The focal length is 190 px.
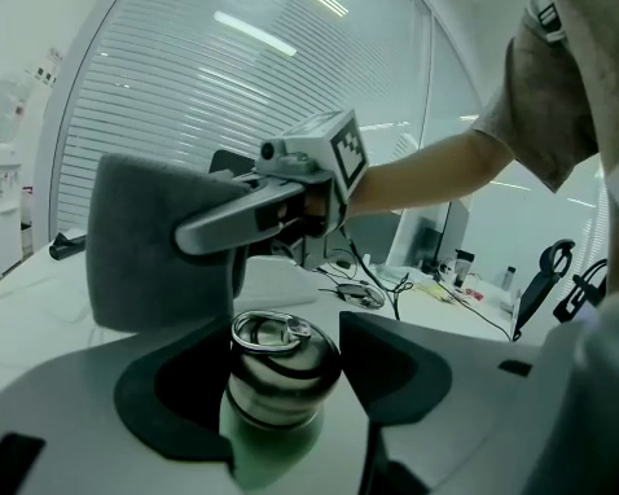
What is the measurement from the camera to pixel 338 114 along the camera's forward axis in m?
0.16

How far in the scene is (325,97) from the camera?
51.3 centimetres

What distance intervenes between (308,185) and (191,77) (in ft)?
1.52

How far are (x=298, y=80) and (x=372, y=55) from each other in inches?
15.65

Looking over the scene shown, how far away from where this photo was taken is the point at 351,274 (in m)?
0.69

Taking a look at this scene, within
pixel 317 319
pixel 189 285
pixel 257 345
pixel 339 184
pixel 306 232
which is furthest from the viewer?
pixel 317 319

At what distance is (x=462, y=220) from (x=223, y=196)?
1484 millimetres

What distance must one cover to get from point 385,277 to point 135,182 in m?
0.80

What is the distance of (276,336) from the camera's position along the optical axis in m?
0.09

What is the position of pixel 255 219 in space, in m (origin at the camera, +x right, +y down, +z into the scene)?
(-0.039, -0.020, 0.137)

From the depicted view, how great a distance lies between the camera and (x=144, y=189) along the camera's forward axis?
0.10 meters

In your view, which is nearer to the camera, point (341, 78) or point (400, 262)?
point (341, 78)

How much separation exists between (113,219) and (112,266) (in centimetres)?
3.4

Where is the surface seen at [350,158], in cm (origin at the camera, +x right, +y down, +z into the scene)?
(3.9, -8.1, 16.9)

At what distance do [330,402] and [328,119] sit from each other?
294 mm

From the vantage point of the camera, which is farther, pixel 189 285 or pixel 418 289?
pixel 418 289

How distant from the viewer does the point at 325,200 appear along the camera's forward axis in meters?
0.16

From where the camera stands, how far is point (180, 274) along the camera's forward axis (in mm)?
129

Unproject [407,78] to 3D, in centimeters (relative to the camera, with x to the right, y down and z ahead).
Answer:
(48.6, -76.8, 67.9)

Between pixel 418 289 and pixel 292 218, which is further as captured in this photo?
pixel 418 289

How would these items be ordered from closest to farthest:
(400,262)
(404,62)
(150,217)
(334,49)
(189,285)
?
(150,217)
(189,285)
(334,49)
(404,62)
(400,262)

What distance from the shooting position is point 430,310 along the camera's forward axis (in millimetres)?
551

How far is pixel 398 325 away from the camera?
0.248 ft
